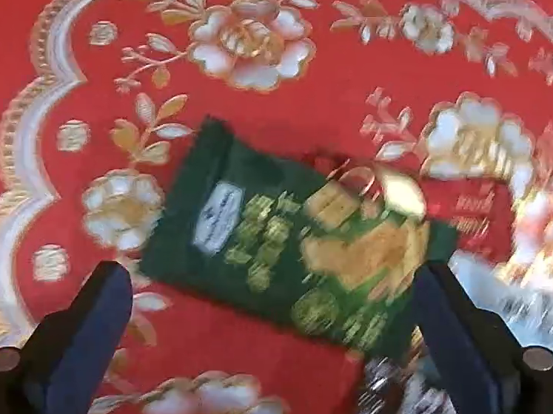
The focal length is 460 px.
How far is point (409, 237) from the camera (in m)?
0.143
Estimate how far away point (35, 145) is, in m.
0.146
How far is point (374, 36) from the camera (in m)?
0.193
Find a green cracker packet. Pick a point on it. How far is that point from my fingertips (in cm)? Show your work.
Where the fingertips would meet: pixel (270, 265), depth ≈ 13.1 cm
Green cracker packet: pixel (254, 229), depth ≈ 13.4 cm
Ahead = object depth - fingertip depth = 13.4 - 13.1 = 0.3 cm
Right of the fingertips ≈ -0.5 cm
Down from the fingertips ≈ -1.0 cm
Straight-line distance = √(ahead² + right² + down²) = √(0.3² + (-0.5)² + (-1.0)²) = 1.2 cm
